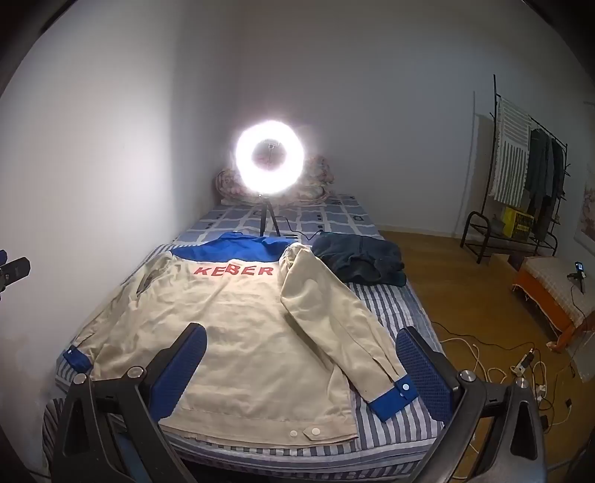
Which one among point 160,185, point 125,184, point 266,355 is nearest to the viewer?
point 266,355

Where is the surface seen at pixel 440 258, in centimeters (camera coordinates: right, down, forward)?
(123.4, 1.1, 168.5)

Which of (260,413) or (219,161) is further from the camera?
(219,161)

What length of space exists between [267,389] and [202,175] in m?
1.30

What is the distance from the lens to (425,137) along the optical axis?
5.467ft

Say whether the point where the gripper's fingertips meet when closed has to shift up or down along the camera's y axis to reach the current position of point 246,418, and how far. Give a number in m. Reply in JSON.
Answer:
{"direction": "down", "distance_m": 0.250}

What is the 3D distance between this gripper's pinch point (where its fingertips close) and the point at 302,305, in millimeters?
433

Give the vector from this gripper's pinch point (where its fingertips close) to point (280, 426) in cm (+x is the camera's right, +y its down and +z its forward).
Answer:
(-2.9, 25.6, 18.7)

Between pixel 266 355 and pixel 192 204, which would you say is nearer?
pixel 266 355

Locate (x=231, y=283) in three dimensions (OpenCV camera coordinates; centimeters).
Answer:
(-20.3, 8.1, 69.1)

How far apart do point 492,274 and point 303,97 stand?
2.23m

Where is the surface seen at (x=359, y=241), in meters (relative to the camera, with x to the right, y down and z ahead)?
(0.226, -0.055, 0.799)

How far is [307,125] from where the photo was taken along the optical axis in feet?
5.61

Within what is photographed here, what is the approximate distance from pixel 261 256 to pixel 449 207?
2.12 m

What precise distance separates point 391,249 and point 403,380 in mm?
481

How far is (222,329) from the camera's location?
1.689 ft

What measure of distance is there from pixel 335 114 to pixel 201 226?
1.43 meters

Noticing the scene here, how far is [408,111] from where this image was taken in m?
1.57

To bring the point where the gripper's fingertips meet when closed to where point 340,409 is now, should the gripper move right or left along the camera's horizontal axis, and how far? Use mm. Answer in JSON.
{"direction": "right", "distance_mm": 77}

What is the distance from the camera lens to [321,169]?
1397 mm

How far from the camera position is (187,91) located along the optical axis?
0.89 meters

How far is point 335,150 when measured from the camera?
180.5 cm

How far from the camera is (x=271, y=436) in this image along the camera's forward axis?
0.976 ft

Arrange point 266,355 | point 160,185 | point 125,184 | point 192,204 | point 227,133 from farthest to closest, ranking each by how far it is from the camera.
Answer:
point 227,133 > point 192,204 > point 160,185 > point 125,184 > point 266,355

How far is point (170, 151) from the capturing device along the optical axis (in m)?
0.90

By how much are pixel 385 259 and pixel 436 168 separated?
175.2 centimetres

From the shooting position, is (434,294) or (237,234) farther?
(434,294)
